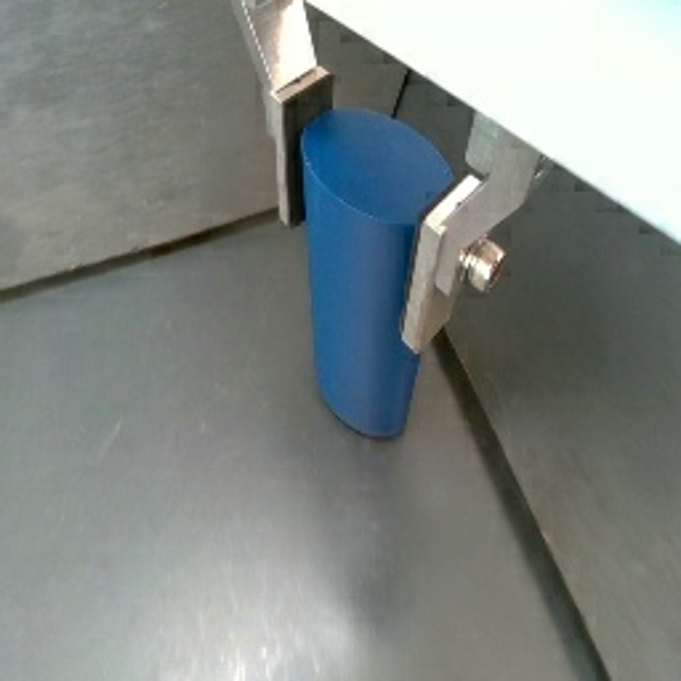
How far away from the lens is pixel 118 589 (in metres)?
0.176

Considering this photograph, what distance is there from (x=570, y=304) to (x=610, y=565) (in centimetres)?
7.8

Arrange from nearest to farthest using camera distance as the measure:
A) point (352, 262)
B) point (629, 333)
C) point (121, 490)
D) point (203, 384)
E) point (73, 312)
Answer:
point (352, 262), point (629, 333), point (121, 490), point (203, 384), point (73, 312)

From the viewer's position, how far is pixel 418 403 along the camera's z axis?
21.2cm

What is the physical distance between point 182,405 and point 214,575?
0.227ft

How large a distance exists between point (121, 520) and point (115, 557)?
13 mm

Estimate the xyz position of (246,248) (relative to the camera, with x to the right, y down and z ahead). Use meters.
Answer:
(-0.055, -0.045, 0.266)

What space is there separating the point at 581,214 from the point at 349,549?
0.149 m

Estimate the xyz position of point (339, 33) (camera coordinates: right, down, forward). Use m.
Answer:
(0.004, -0.144, 0.256)

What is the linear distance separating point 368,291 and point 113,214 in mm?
190

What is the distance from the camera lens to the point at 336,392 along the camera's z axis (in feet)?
0.621

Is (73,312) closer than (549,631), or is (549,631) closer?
(549,631)

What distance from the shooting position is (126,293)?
0.252 meters

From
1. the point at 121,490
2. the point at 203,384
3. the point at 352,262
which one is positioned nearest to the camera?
the point at 352,262

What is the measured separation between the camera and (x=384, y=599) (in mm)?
171

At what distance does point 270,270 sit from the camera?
25.7 centimetres

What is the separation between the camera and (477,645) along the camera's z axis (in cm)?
16.2

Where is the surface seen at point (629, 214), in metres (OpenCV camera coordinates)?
(0.121, -0.040, 0.168)

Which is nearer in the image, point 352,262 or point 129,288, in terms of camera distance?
point 352,262

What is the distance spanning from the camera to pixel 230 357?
22.9cm

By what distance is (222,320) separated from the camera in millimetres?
240

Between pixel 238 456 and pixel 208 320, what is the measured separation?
0.069 meters

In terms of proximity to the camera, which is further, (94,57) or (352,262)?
(94,57)
